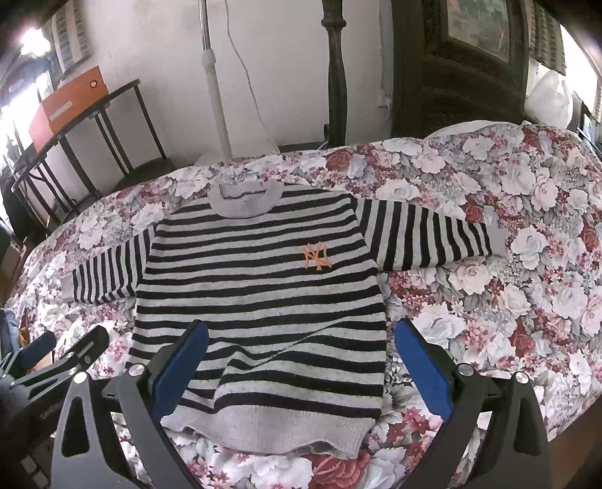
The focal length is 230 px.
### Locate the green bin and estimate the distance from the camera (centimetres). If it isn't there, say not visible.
not visible

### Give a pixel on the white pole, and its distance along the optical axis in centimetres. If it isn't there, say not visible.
<214, 86>, 48.5 cm

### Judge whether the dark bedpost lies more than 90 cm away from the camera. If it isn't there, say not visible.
No.

